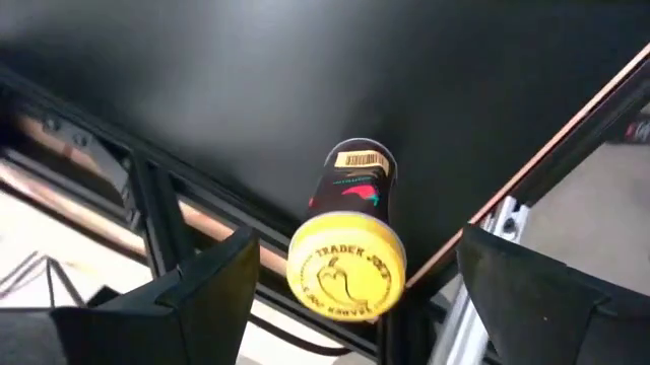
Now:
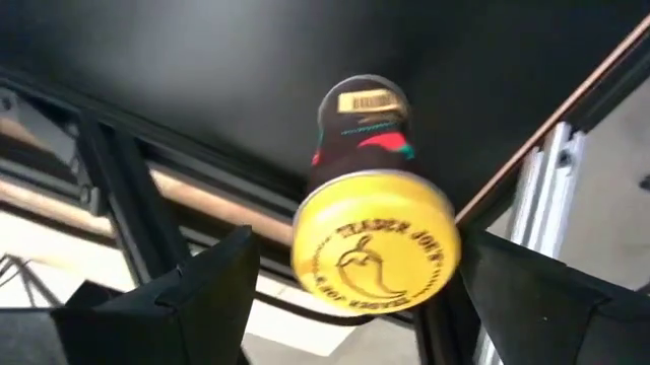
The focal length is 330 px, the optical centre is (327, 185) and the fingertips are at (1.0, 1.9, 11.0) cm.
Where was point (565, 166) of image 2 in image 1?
[510, 232]
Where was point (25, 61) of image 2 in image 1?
[102, 109]
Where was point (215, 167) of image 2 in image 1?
[229, 204]
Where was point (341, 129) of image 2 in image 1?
[334, 179]
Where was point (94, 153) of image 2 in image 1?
[139, 184]
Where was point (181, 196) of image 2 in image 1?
[199, 224]
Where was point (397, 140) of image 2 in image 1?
[370, 191]
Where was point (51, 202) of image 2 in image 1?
[101, 220]
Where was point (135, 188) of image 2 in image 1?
[166, 214]
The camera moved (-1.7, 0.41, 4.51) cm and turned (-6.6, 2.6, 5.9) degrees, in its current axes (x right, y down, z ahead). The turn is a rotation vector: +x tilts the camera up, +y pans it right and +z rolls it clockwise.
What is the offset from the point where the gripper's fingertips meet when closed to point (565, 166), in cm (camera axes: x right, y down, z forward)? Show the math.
In image 1: (510, 232)
Lens distortion: small
With the camera's turn undone = (510, 232) rotated by (6.6, -2.6, -5.9) degrees = (492, 175)
Parallax in x = 492 − 565 = -73 px
Pixels from centre = 492 − 327 = 165 px
Depth = (focal length × move right − pixels from centre × move ahead) ÷ parallax = (330 × (-1.7) − 165 × 4.51) ÷ (-73) = (-561 − 744.15) ÷ (-73) = -1305.15 ÷ (-73) = 17.9 cm
Right of the camera ≈ 13.1 cm
Down from the camera ≈ -1.0 cm
From the fingertips = (right, down, depth) − fingertips = (13.1, -1.0, 17.9) − (1.0, 1.9, 11.0) = (12.1, -2.9, 6.9) cm
Between the fingers? no
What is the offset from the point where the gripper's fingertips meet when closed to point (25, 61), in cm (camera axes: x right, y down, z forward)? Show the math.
In image 1: (102, 109)
Lens distortion: small
With the camera's turn undone = (102, 109) rotated by (6.6, -2.6, -5.9) degrees = (63, 91)
Parallax in x = 63 − 25 = 38 px
Pixels from centre = 63 − 327 = -264 px
Depth = (focal length × move right − pixels from centre × move ahead) ÷ parallax = (330 × (-1.7) − (-264) × 4.51) ÷ 38 = (-561 − (-1190.64)) ÷ 38 = 629.64 ÷ 38 = 16.6 cm
Right of the camera ≈ -15.4 cm
Down from the camera ≈ -6.4 cm
From the fingertips = (right, down, depth) − fingertips = (-15.4, -6.4, 16.6) − (1.0, 1.9, 11.0) = (-16.4, -8.3, 5.6) cm
Between the fingers? no
